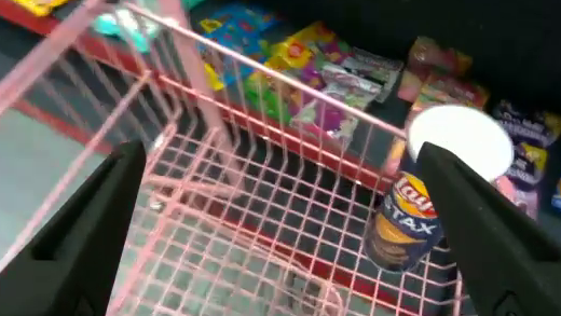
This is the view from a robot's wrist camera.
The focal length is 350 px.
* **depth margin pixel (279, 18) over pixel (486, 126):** 492mm
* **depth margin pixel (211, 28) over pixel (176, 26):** 331mm
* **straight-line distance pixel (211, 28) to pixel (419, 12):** 384mm
